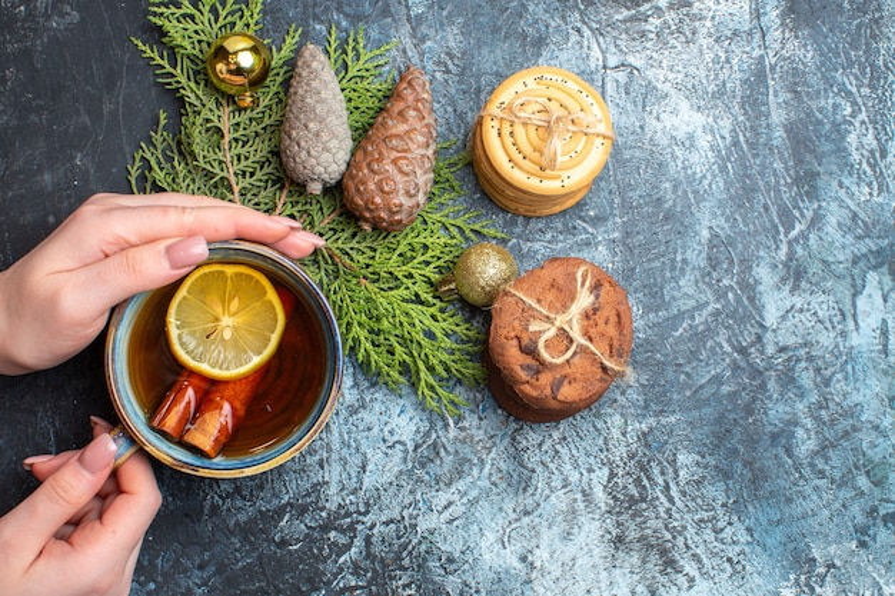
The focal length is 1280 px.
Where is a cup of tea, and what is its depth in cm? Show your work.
Pixel: (276, 395)
Endpoints: (110, 395), (342, 355)
Size in pixels = √((342 - 110)² + (395 - 355)²) = 235 px
True size ≈ 10.5 cm
Depth = focal length × true size / size in pixels = 1280 × 10.5 / 235 = 57.2 cm
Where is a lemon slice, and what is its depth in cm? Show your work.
Pixel: (225, 320)
Endpoints: (173, 353), (275, 289)
Size in pixels = √((275 - 173)² + (353 - 289)²) = 120 px
True size ≈ 5.4 cm
Depth = focal length × true size / size in pixels = 1280 × 5.4 / 120 = 57.6 cm
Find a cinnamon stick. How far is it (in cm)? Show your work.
Pixel: (210, 403)
Endpoints: (173, 439), (295, 298)
Size in pixels = √((295 - 173)² + (439 - 298)²) = 186 px
True size ≈ 8.3 cm
Depth = focal length × true size / size in pixels = 1280 × 8.3 / 186 = 57.1 cm
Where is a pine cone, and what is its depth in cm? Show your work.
Pixel: (395, 159)
Endpoints: (371, 227), (421, 70)
Size in pixels = √((421 - 371)² + (227 - 70)²) = 165 px
True size ≈ 7.8 cm
Depth = focal length × true size / size in pixels = 1280 × 7.8 / 165 = 60.5 cm
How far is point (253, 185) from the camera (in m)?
0.63
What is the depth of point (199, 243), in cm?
54.4
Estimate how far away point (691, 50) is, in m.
0.66
